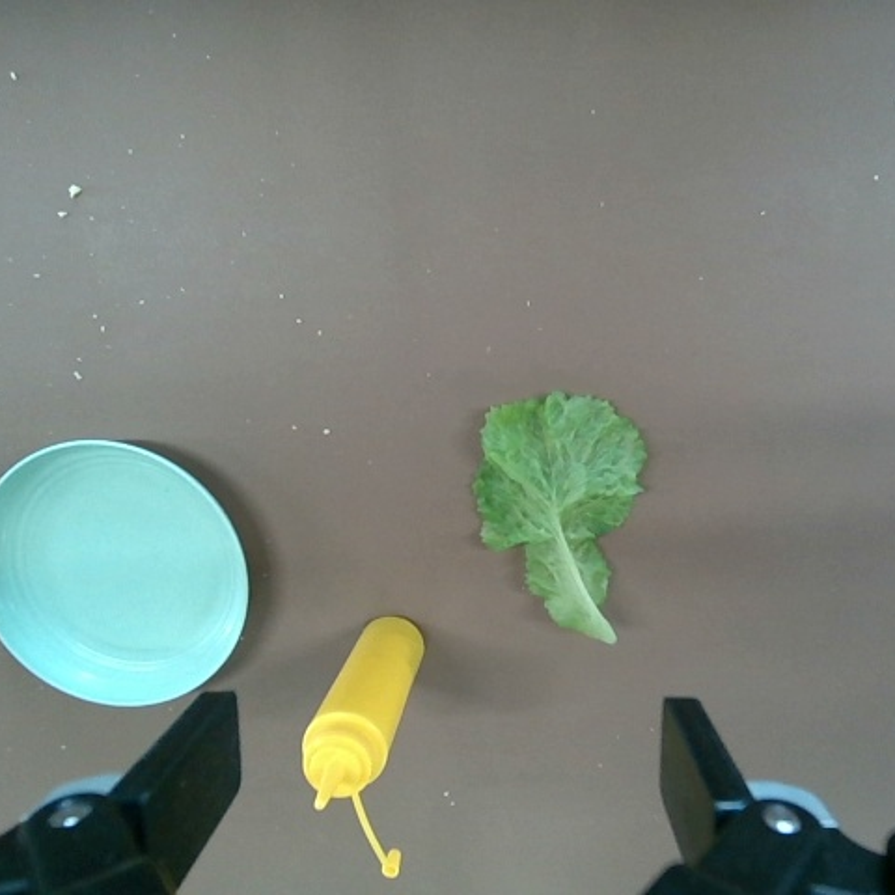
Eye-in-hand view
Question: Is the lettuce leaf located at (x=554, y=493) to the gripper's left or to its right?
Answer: From what I can see, right.

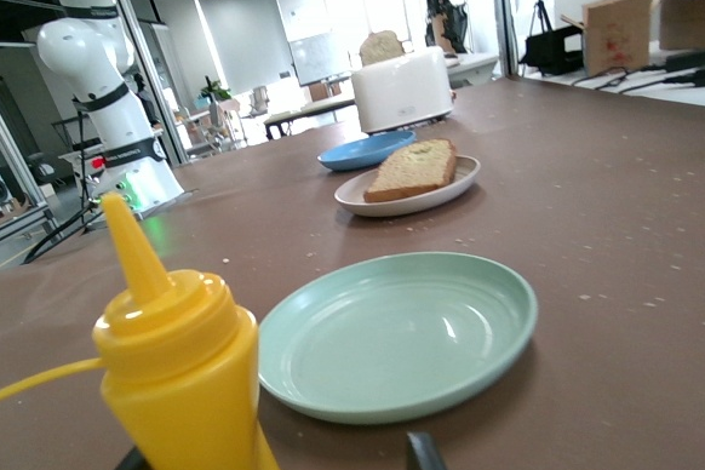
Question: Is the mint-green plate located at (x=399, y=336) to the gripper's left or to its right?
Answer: From what I can see, right.

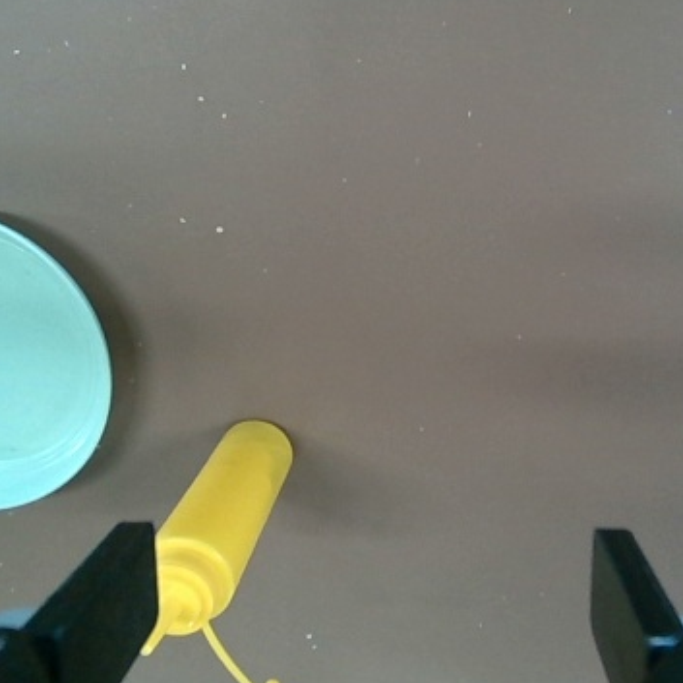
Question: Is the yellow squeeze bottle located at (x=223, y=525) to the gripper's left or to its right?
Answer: From what I can see, left.

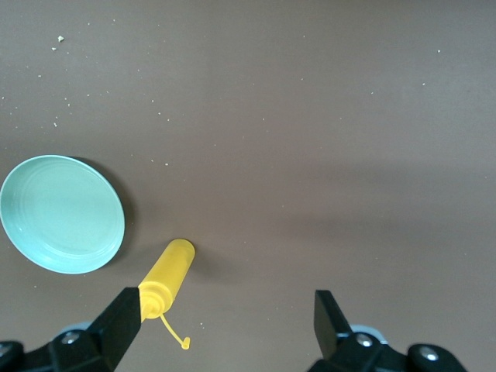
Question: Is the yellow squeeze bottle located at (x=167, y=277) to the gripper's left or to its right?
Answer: From what I can see, left.

